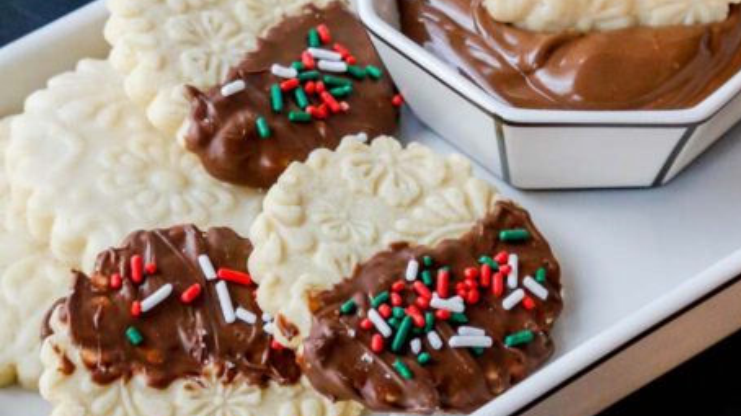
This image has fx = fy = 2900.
1. Do you know how wide the shortbread cookie at (405, 279) is in m?
0.059 m.
2. Estimate the real-world distance between the shortbread cookie at (405, 279) and the white ramekin at (475, 106). Give it in m.
0.036 m.
